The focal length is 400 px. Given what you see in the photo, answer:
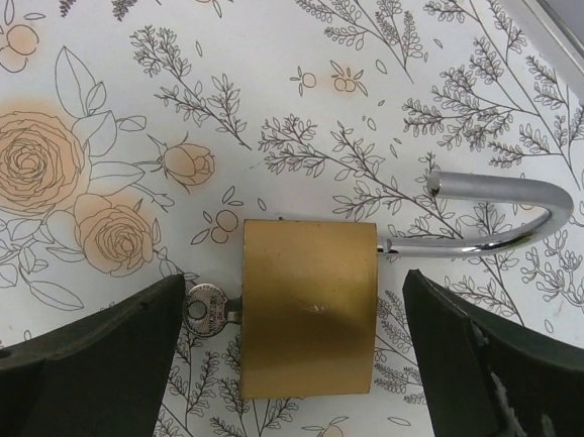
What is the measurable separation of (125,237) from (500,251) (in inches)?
6.10

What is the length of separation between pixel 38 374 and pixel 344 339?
100mm

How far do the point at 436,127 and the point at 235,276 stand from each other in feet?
0.338

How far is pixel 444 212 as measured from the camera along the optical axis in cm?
16.7

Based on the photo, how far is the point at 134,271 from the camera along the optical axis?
151 millimetres

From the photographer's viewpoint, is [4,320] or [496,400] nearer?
[496,400]

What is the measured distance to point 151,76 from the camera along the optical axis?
5.93 inches

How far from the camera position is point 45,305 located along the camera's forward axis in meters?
0.147

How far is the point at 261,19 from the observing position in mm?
156

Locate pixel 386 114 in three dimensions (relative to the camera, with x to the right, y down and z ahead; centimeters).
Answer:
(3.9, -4.2, 16.3)

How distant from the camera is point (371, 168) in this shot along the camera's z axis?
163 mm

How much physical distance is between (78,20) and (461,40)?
15.0cm

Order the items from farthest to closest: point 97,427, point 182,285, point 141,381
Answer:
point 182,285
point 141,381
point 97,427

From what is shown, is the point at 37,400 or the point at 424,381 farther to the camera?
the point at 424,381

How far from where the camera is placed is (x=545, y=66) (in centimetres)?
17.2

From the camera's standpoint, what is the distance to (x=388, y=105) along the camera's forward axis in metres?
0.163

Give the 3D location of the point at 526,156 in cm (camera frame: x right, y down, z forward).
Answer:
(10.3, -2.7, 17.2)

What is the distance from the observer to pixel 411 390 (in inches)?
6.58

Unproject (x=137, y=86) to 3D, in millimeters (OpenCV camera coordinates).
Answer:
(-58, -49, 150)

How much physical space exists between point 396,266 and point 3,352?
133 millimetres

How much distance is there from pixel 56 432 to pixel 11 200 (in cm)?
10.6

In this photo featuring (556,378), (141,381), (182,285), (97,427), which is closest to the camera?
(556,378)

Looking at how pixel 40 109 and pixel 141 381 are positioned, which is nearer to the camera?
pixel 141 381
